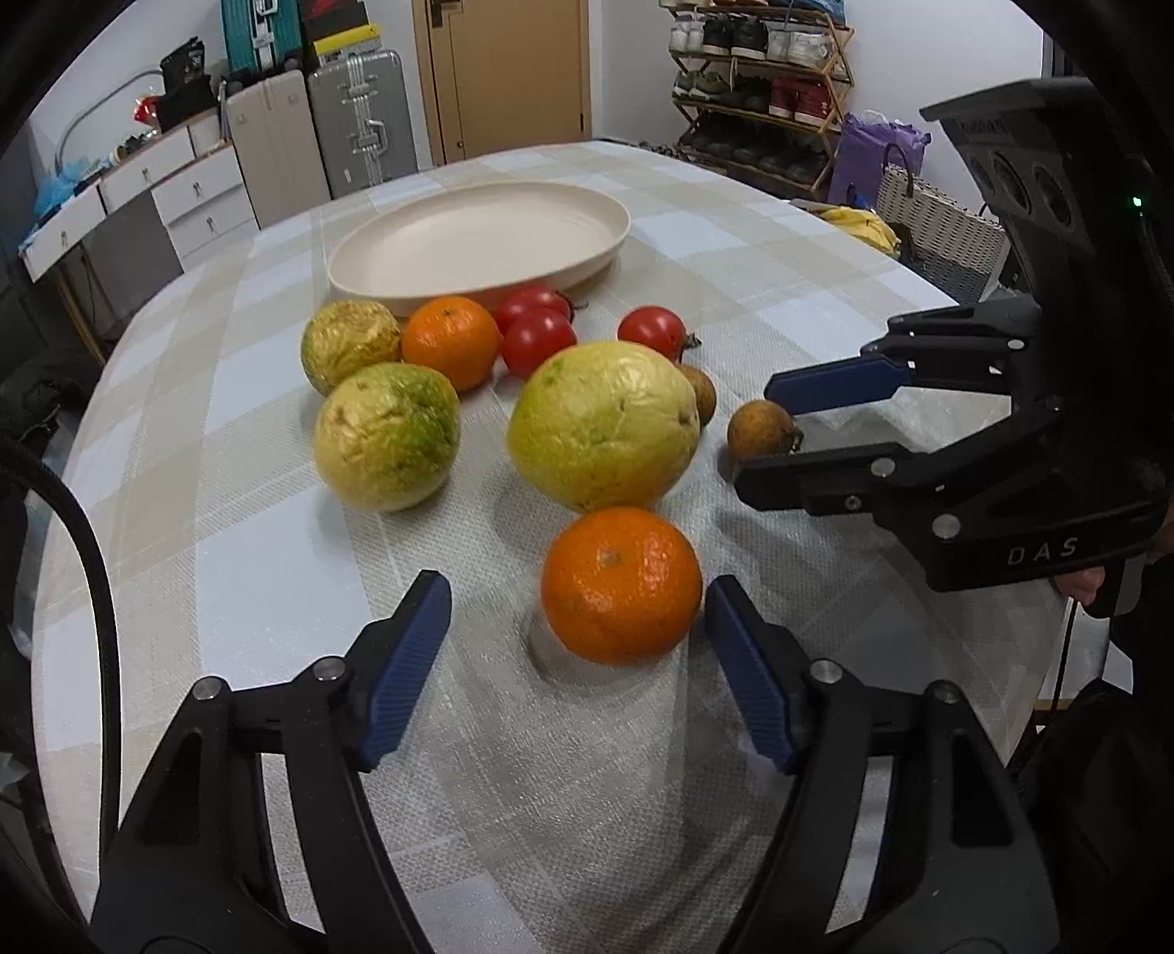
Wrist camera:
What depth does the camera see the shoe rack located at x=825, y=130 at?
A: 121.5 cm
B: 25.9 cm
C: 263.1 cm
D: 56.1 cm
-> A
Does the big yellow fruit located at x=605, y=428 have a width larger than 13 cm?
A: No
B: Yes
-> A
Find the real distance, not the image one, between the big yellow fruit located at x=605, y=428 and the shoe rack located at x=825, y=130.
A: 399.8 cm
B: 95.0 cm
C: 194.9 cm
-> C
